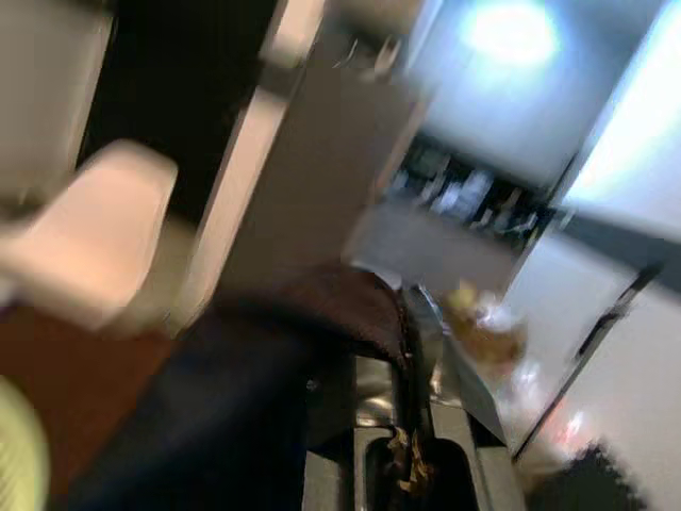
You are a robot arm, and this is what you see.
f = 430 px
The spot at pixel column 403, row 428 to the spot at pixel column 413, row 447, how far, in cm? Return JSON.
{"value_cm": 0.3}
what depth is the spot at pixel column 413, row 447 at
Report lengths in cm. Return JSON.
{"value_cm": 6.7}
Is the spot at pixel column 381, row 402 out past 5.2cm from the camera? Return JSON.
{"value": true}
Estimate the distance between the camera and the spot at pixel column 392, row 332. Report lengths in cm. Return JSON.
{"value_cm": 8.2}
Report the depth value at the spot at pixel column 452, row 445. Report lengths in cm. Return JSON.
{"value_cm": 6.3}
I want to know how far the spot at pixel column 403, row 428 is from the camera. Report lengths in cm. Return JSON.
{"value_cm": 6.8}
